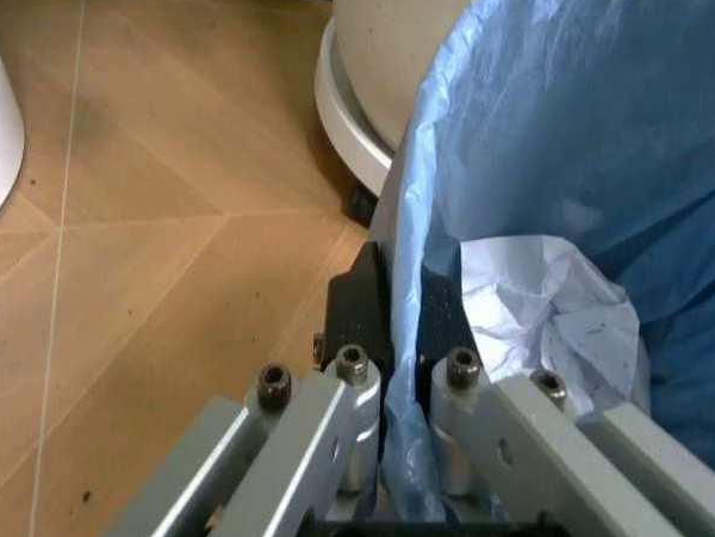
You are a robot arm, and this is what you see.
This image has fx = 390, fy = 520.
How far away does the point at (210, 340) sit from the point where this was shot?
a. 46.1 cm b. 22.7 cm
a.

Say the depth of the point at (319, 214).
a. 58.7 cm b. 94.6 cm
a.

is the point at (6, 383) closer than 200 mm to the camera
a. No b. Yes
a.

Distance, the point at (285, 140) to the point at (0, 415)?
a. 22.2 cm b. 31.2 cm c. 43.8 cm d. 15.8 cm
c.

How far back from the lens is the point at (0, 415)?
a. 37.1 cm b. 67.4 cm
a.

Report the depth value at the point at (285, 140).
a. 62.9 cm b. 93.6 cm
a.

